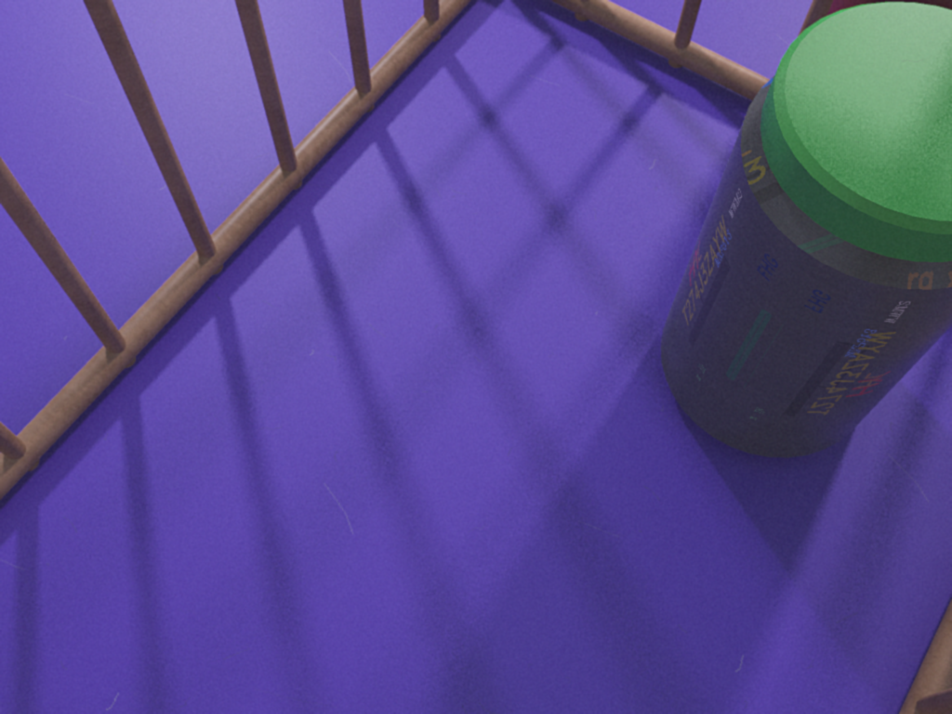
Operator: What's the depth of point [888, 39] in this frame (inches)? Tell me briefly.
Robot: Around 9.0 in.
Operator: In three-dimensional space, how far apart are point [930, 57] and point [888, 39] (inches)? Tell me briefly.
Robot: I'd say 0.4 in.
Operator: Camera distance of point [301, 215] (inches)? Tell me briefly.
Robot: Its depth is about 14.4 in.
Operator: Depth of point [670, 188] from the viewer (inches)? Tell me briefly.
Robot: Estimated at 14.7 in.
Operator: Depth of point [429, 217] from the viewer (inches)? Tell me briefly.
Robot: Approximately 14.4 in.
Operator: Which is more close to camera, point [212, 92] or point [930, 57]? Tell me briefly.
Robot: It looks like point [930, 57] is nearer.
